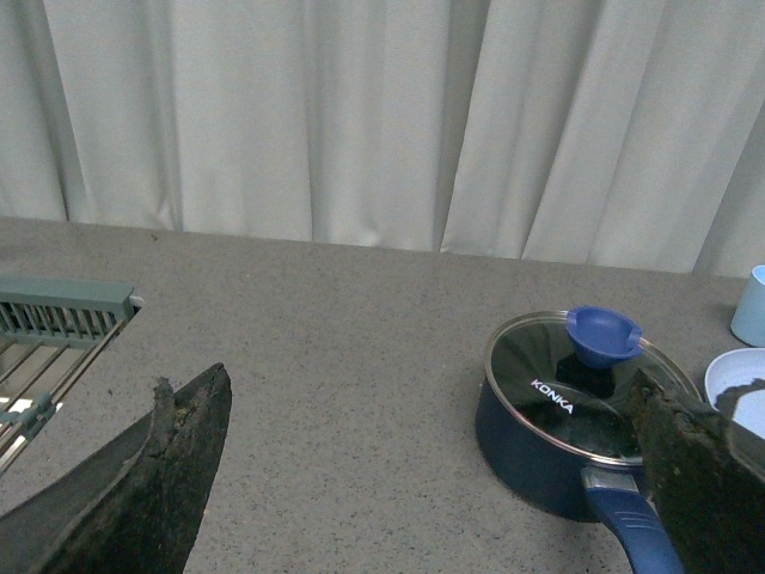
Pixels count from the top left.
Question: Need to know: does aligning with the lid seen at (571, 403) require a leftward move of the jaws?
Answer: No.

Question: Report the depth value at the lid seen at (571, 403). Give it in cm.
Answer: Maybe 35.7 centimetres.

